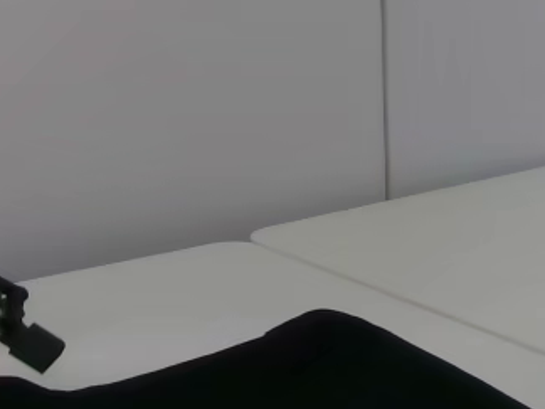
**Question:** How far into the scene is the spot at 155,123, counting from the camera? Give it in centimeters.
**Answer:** About 86.9 cm.

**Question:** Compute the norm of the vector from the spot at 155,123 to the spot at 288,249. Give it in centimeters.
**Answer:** I get 15.9 cm.

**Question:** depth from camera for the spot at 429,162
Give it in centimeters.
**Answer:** About 101.0 cm.

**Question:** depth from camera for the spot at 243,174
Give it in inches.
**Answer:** That's 36.1 in.

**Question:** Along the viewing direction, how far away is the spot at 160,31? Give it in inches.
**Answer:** The camera is 33.6 in from the spot at 160,31.

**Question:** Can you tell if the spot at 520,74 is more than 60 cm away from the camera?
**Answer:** yes

